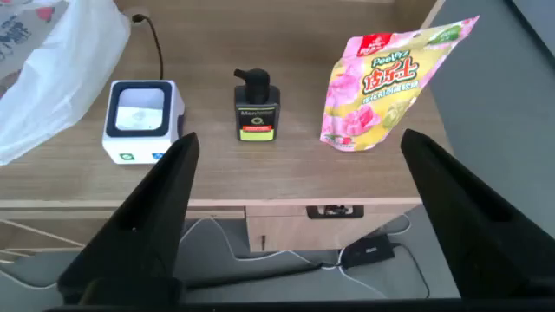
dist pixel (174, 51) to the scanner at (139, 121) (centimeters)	20
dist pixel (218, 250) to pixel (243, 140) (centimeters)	72
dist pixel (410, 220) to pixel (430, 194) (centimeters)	124
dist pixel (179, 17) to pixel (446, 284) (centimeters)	129
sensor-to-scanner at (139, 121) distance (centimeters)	41
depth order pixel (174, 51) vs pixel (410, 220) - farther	pixel (410, 220)
